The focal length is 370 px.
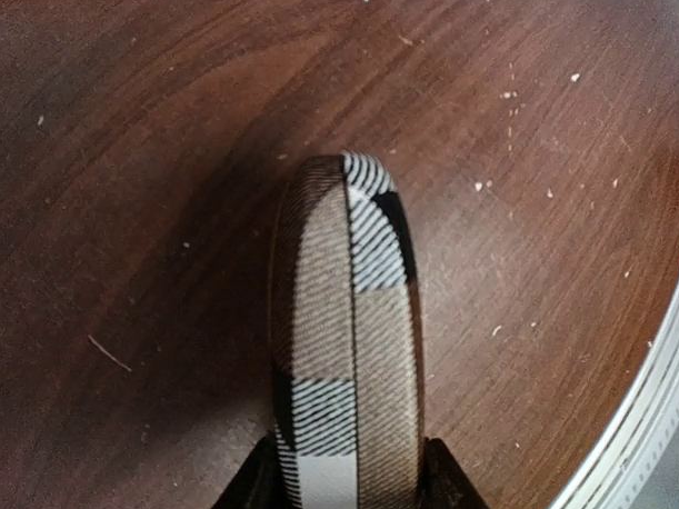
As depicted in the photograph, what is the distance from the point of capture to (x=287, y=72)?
0.119 meters

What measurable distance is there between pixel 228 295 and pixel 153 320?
2.6 centimetres

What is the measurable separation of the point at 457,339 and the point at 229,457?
98 millimetres

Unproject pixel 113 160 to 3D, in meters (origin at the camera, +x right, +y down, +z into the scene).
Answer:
(-0.073, -0.031, 0.104)

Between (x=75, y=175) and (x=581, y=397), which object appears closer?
(x=75, y=175)

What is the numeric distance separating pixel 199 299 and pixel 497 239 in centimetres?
11.7

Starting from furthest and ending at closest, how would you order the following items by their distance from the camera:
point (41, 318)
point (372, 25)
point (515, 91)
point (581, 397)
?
point (581, 397) > point (515, 91) > point (372, 25) > point (41, 318)

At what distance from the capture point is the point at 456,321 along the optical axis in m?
0.142

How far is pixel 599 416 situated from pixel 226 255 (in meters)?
0.230

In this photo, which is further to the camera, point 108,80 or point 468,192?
point 468,192

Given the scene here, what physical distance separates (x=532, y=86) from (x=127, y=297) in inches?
7.62

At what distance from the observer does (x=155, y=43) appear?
105 millimetres

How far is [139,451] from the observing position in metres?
0.107

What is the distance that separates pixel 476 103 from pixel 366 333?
125 millimetres

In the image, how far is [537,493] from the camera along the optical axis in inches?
6.50

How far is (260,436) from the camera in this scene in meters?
0.120

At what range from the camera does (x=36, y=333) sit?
0.096 metres

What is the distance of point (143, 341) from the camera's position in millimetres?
108

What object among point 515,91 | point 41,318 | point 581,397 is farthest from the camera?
point 581,397

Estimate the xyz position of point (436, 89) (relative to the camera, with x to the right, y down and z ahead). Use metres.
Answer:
(0.038, -0.066, 0.137)

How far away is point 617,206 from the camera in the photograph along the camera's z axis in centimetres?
17.5

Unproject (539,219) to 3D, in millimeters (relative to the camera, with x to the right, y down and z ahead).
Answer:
(91, -16, 154)

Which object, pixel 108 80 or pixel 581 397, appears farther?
pixel 581 397
